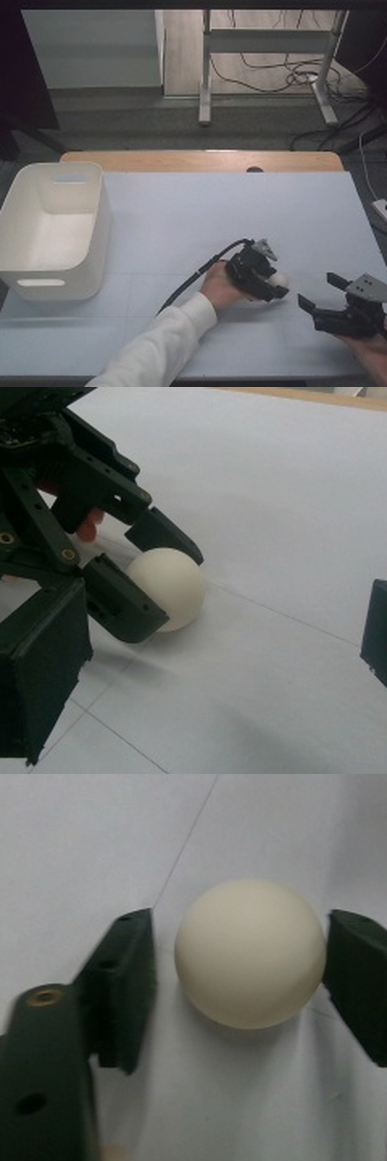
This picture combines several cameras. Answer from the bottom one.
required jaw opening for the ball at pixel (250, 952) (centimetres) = 4
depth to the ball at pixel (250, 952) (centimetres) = 8
